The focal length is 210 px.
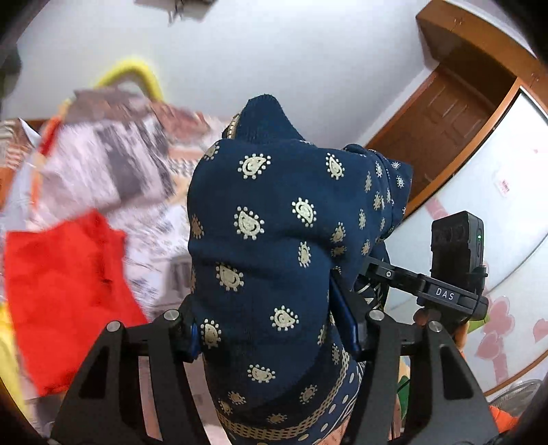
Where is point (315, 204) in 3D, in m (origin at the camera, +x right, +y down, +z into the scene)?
(0.017, -0.007, 0.089)

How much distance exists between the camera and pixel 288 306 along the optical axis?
81mm

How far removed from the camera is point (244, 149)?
0.088 m

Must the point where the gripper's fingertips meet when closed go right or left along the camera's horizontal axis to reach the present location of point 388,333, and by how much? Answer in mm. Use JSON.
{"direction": "right", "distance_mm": 42}

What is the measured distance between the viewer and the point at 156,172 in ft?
1.316

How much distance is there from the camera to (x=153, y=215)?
0.379 m

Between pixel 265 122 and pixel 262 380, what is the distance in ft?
0.405

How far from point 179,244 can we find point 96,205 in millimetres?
178

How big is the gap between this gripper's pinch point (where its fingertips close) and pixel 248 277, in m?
0.052

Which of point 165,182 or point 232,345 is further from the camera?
point 165,182

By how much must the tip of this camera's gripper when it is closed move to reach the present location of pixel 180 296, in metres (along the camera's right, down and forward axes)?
(-0.147, 0.083, 0.160)

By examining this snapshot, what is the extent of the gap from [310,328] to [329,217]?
0.050 meters

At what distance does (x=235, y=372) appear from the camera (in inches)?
2.97

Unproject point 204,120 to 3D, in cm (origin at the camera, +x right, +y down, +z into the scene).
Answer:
(-21.9, -31.6, 57.9)

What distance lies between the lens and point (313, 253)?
0.090 m

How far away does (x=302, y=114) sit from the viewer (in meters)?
1.490

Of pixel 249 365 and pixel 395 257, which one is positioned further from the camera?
pixel 395 257

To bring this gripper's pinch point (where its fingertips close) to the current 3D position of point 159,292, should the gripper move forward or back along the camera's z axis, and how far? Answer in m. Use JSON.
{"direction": "forward", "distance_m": 0.156}

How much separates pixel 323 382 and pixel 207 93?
1374mm

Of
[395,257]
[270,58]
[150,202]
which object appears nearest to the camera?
[150,202]

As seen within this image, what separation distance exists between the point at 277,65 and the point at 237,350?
56.28 inches

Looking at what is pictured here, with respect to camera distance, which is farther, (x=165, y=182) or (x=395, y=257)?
(x=395, y=257)

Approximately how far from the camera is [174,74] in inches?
33.96

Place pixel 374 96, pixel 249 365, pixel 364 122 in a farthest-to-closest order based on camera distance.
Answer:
pixel 364 122 → pixel 374 96 → pixel 249 365

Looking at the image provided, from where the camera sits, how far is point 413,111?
60.91 inches

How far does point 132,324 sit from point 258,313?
0.243m

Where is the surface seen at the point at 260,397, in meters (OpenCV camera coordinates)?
(-0.007, 0.082, 0.072)
